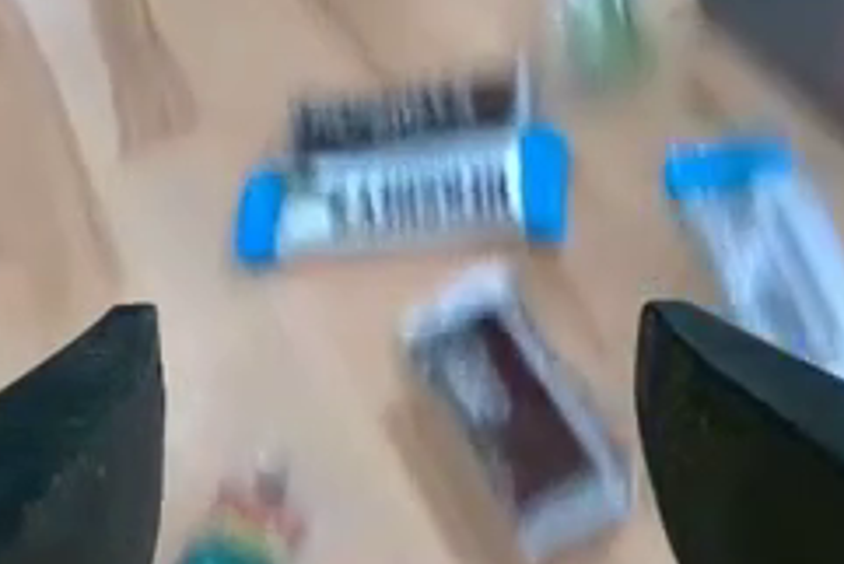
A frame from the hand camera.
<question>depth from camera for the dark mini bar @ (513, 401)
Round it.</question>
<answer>27 cm</answer>
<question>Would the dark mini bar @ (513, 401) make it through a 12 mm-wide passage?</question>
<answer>no</answer>
